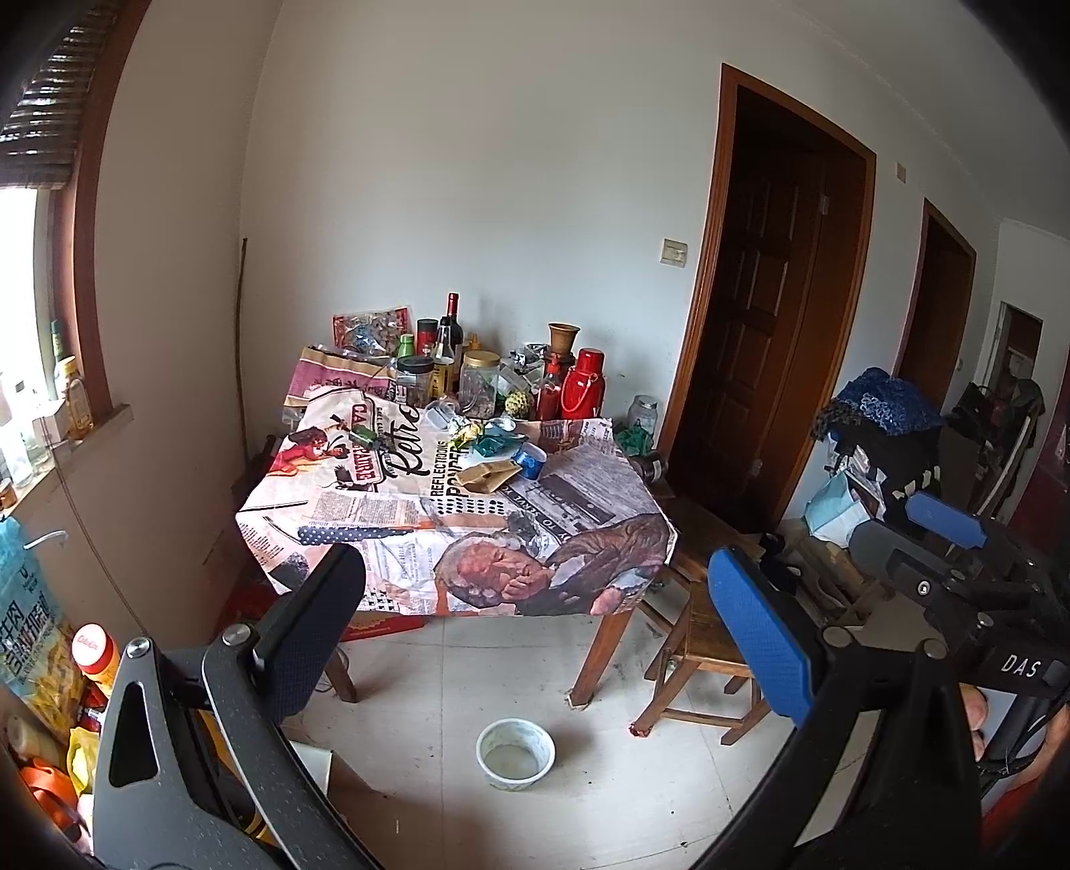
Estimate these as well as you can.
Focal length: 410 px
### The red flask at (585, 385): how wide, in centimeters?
About 10.1 centimeters

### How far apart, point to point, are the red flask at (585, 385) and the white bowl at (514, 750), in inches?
About 38.5 inches

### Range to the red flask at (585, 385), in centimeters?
About 98.0 centimeters

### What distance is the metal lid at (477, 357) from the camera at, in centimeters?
About 98.0 centimeters

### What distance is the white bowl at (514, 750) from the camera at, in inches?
About 33.1 inches

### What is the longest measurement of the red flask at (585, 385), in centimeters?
About 17.1 centimeters

